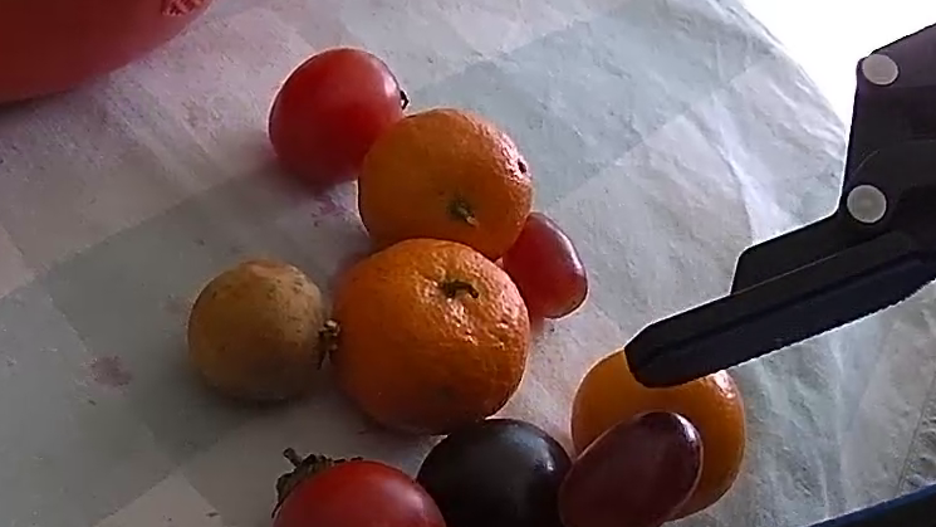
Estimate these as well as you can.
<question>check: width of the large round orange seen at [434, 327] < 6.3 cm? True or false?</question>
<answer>true</answer>
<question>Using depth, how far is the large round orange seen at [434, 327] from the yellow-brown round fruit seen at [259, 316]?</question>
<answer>about 3.1 cm</answer>
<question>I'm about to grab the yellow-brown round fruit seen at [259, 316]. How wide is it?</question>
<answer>about 2.5 cm</answer>
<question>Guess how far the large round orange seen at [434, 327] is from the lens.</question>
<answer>about 13.7 cm</answer>
